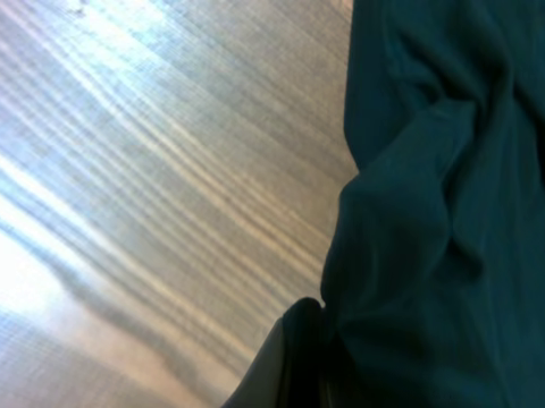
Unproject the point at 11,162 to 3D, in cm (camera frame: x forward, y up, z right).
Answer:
(22.1, 2.3, -14.6)

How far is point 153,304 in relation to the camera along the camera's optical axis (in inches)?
9.46

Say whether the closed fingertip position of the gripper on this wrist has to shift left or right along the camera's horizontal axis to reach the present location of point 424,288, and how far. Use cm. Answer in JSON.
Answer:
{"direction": "right", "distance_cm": 9.5}

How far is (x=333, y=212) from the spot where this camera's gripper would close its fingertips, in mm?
158

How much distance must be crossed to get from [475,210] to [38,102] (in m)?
0.283

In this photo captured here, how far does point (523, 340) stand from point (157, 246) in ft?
0.866

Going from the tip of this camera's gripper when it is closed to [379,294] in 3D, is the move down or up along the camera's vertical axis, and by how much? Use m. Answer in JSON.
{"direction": "down", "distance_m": 0.026}

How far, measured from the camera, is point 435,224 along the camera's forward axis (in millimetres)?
243

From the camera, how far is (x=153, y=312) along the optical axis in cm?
24.1

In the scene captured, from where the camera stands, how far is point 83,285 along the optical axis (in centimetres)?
23.4

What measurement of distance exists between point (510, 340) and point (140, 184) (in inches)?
10.76

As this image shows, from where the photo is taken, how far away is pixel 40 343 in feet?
0.773

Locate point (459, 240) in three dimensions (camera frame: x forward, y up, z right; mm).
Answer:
(245, -26, 130)

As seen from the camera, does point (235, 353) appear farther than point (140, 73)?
Yes

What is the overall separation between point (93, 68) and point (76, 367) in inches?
7.16

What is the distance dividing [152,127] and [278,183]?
0.083 m

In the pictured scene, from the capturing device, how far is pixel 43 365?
237 millimetres

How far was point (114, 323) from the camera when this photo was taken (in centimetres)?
23.9

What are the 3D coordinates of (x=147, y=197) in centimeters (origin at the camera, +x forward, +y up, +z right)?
(23.2, 0.4, -7.5)

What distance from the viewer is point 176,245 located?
23.7 centimetres

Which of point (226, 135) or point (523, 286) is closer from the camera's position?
point (226, 135)

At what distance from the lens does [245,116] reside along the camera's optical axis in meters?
0.232

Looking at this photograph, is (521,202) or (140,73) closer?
(140,73)

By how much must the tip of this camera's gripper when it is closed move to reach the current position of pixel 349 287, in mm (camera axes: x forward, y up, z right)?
(144, -21, 42)

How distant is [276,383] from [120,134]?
19.9 cm
